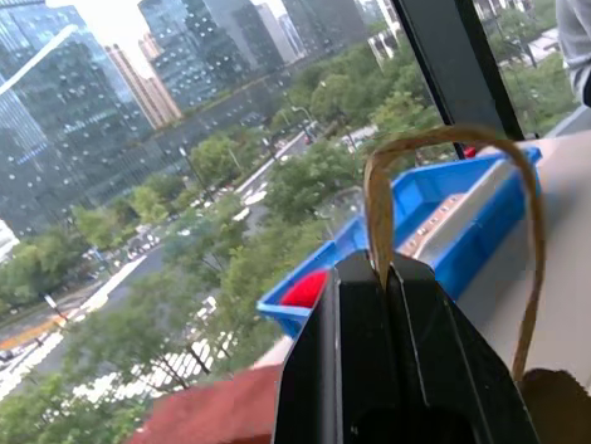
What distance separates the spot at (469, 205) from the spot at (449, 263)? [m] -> Best guess: 0.080 m.
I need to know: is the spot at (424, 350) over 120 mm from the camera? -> no
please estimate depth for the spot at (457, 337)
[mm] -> Depth: 66 mm.
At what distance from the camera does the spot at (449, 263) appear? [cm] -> Somewhere near 49.1 cm.
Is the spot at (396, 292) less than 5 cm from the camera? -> no
